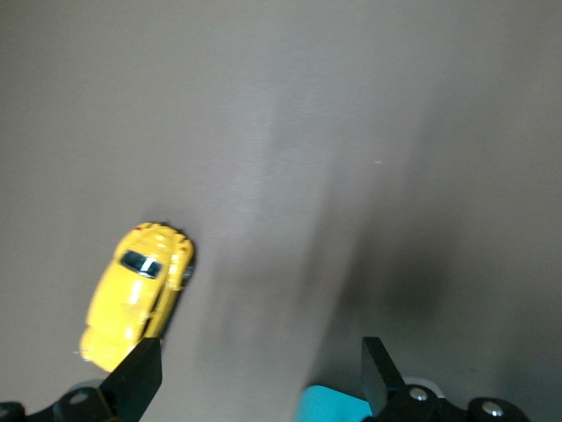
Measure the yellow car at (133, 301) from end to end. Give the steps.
Real size ≈ 9.9 cm
Endpoints: (101, 366), (170, 228)
Size in the image = √((170 - 101)² + (366 - 228)²) = 154 px
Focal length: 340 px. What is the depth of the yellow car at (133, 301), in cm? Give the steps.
Distance from the camera = focal length · real size / size in the image = 340 · 9.9 / 154 = 21.9 cm
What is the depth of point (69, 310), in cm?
25.0
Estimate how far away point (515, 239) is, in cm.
21.7
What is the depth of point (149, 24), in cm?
23.0
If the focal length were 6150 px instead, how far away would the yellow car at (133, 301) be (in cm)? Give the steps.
Distance from the camera = focal length · real size / size in the image = 6150 · 9.9 / 154 = 395.4 cm
